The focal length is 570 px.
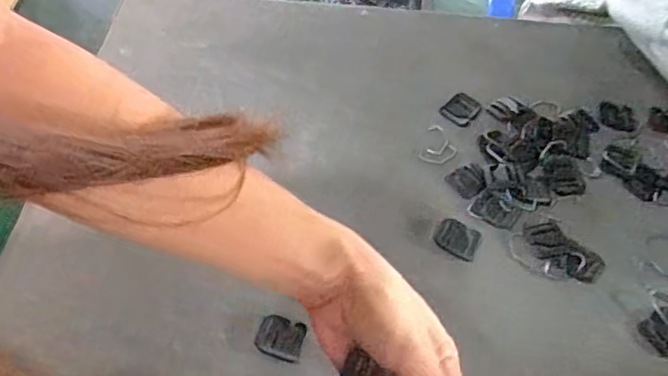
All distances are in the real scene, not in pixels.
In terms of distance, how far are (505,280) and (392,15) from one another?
1.111ft

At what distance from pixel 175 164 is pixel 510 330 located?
0.296 m

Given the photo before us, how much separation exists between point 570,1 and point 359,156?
0.410 m

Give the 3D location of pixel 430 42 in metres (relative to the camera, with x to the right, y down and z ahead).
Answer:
(0.103, -0.157, 0.615)

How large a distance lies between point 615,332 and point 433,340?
0.689ft

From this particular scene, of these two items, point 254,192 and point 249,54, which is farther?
point 249,54

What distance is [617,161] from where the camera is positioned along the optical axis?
0.536 meters

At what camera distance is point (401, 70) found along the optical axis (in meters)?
0.592

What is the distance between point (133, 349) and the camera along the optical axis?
0.421m

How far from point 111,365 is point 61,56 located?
0.237 meters

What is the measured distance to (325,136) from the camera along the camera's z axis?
21.71 inches

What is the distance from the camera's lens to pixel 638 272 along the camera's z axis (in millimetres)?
467

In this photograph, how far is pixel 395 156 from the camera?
0.531 metres

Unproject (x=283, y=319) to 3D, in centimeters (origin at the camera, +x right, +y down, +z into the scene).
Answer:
(-3.8, 9.9, 43.2)

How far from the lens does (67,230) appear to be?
1.573 ft

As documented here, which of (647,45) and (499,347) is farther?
(647,45)

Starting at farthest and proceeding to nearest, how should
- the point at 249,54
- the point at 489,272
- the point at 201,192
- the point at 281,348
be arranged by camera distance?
the point at 249,54 → the point at 489,272 → the point at 281,348 → the point at 201,192

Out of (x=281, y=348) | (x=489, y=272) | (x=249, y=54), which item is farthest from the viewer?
(x=249, y=54)

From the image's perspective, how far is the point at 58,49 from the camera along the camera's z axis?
27.3cm

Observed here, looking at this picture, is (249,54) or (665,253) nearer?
(665,253)

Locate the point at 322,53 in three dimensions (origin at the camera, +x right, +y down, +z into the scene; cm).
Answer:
(-1.2, -14.1, 60.2)

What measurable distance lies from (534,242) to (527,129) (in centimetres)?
12.3

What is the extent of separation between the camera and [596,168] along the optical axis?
531 mm
